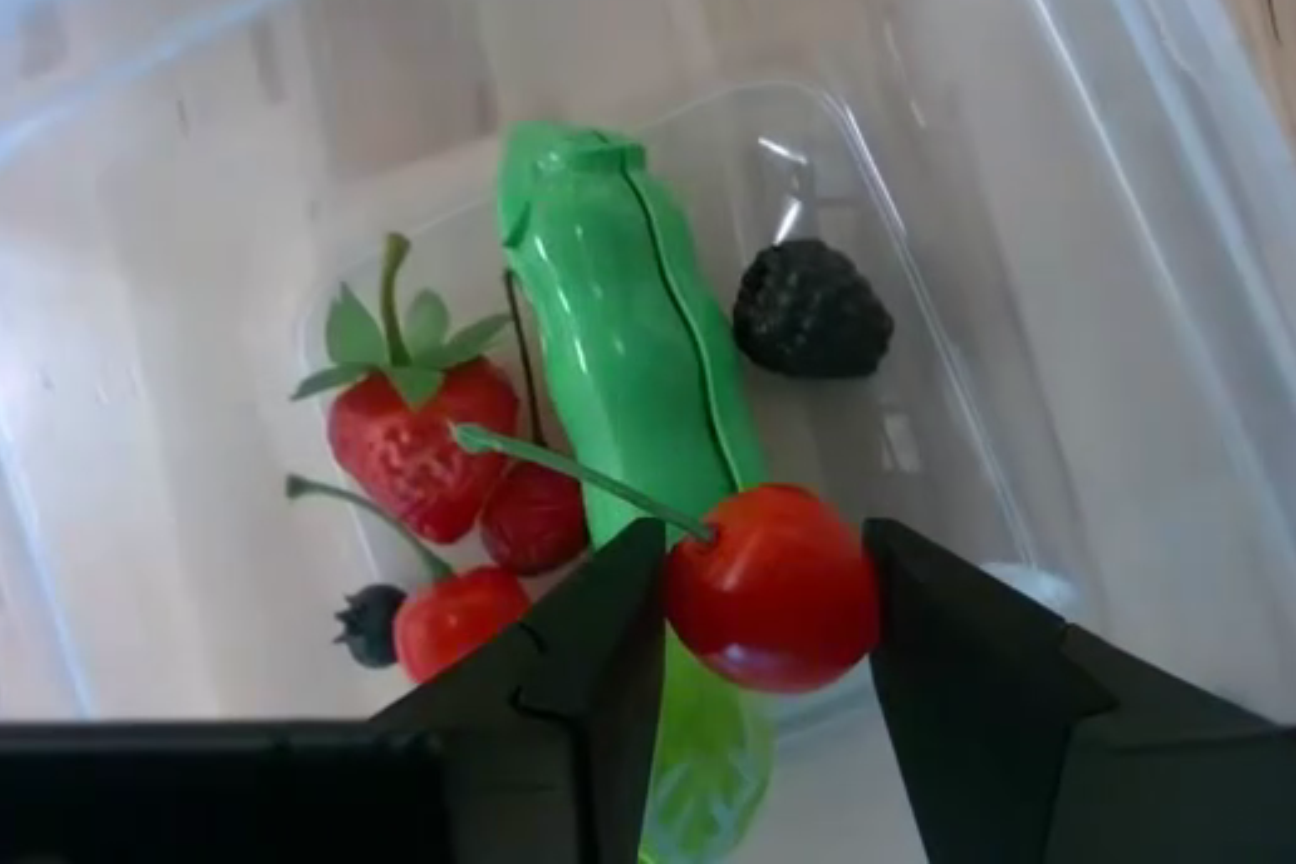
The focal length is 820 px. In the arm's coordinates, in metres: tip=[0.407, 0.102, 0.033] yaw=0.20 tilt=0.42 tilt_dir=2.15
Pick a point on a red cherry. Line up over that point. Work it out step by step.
Red cherry: at (774, 578)
Going straight down, the gripper lands at: (779, 561)
Offset right in the picture ≈ 0.001 m
Offset up in the picture ≈ 0.000 m
Picture right, in the arm's axes = (cos(yaw), sin(yaw)) = (cos(0.20), sin(0.20)) = (0.980, 0.199)
Picture up, in the arm's axes = (-sin(yaw), cos(yaw)) = (-0.199, 0.980)
Move = offset right · picture right + offset up · picture up = 0.001 · (0.980, 0.199) + 0.000 · (-0.199, 0.980) = (0.001, 0.000) m
Target = tip + move = (0.407, 0.102) + (0.001, 0.000) = (0.408, 0.102) m
Length of the move = √(0.001² + 0.000²) = 0.001 m
Lined up before moving (within 0.02 m)? 0.001 < 0.02, so yes
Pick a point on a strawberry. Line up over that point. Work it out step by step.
Strawberry: at (410, 453)
Going straight down, the gripper lands at: (779, 561)
Offset right in the picture ≈ -0.061 m
Offset up in the picture ≈ 0.014 m
Picture right, in the arm's axes = (cos(yaw), sin(yaw)) = (cos(0.20), sin(0.20)) = (0.980, 0.199)
Picture up, in the arm's axes = (-sin(yaw), cos(yaw)) = (-0.199, 0.980)
Move = offset right · picture right + offset up · picture up = -0.061 · (0.980, 0.199) + 0.014 · (-0.199, 0.980) = (-0.063, 0.002) m
Target = tip + move = (0.407, 0.102) + (-0.063, 0.002) = (0.344, 0.104) m
Length of the move = √((-0.063)² + 0.002²) = 0.063 m
Lined up before moving (within 0.02 m)? 0.063 ≥ 0.02, so no
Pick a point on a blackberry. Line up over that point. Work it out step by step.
Blackberry: at (812, 307)
Going straight down, the gripper lands at: (779, 561)
Offset right in the picture ≈ 0.004 m
Offset up in the picture ≈ 0.038 m
Picture right, in the arm's axes = (cos(yaw), sin(yaw)) = (cos(0.20), sin(0.20)) = (0.980, 0.199)
Picture up, in the arm's axes = (-sin(yaw), cos(yaw)) = (-0.199, 0.980)
Move = offset right · picture right + offset up · picture up = 0.004 · (0.980, 0.199) + 0.038 · (-0.199, 0.980) = (-0.004, 0.038) m
Target = tip + move = (0.407, 0.102) + (-0.004, 0.038) = (0.403, 0.140) m
Length of the move = √((-0.004)² + 0.038²) = 0.038 m
Lined up before moving (within 0.02 m)? 0.038 ≥ 0.02, so no
